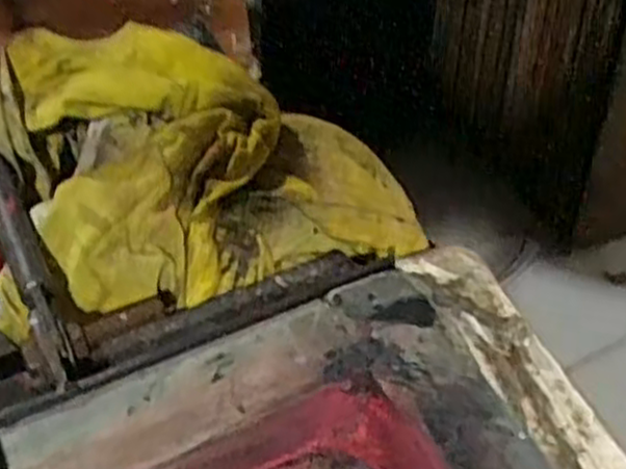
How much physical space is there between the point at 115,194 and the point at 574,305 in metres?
1.069

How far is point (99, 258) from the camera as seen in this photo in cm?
35.8

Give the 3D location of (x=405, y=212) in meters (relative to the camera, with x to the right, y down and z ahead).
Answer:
(0.047, -0.011, 0.414)

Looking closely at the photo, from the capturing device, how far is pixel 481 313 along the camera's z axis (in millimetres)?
375

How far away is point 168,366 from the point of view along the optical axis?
0.981ft

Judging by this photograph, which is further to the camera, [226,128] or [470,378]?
[226,128]

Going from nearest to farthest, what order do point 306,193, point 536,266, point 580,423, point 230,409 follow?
point 230,409 < point 580,423 < point 306,193 < point 536,266

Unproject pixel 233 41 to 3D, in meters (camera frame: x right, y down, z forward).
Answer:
(-0.074, -0.181, 0.757)

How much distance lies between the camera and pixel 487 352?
359 mm

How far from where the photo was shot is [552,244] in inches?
51.54

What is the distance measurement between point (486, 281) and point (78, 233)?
0.620 ft

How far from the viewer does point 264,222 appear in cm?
38.9

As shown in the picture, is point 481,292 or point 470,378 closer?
point 470,378

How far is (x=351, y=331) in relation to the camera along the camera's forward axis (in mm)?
314

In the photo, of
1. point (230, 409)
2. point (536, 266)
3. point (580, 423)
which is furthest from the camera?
point (536, 266)

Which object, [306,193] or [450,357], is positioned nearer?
[450,357]

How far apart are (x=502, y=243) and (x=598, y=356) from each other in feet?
0.774

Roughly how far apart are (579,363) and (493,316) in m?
0.995

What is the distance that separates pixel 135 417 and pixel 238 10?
56.5 centimetres

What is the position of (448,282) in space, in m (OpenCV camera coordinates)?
(0.064, 0.023, 0.385)

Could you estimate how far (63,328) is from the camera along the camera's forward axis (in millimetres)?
307

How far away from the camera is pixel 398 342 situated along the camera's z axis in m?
0.312

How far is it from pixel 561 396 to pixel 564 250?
3.306ft
